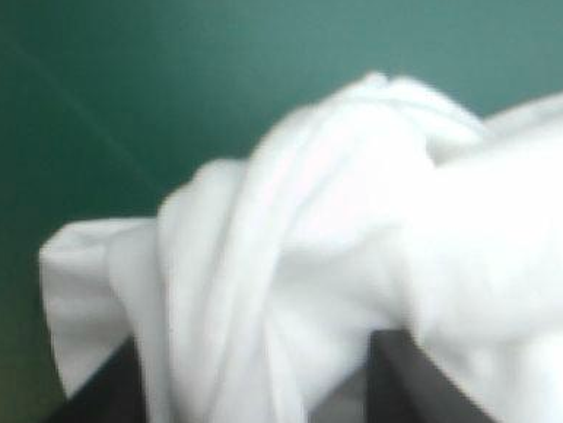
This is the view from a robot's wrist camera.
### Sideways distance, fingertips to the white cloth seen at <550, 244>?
1.8 in right

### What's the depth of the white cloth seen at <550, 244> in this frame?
4.7 in

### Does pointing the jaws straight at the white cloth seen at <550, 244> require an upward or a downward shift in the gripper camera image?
up

